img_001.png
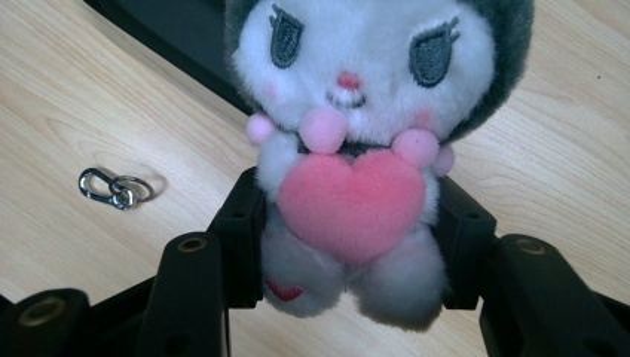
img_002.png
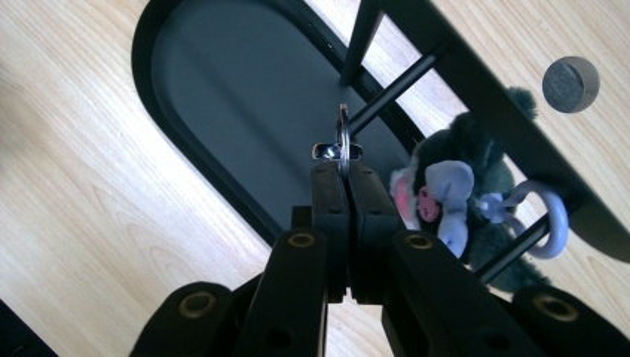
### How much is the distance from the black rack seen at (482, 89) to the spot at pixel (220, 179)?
Best guess: 9.2 in.

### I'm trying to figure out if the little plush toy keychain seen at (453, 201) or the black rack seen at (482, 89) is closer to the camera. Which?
I'd say the black rack.

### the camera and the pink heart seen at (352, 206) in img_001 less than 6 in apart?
Yes.

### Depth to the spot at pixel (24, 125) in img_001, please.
Looks like 9.8 in.

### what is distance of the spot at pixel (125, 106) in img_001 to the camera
Depth: 9.6 in.

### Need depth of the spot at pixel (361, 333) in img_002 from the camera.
Depth: 11.8 in.

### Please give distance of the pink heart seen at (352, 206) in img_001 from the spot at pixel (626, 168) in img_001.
Around 10.2 in.

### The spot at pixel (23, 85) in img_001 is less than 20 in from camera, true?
Yes.

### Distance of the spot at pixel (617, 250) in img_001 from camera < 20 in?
Yes.

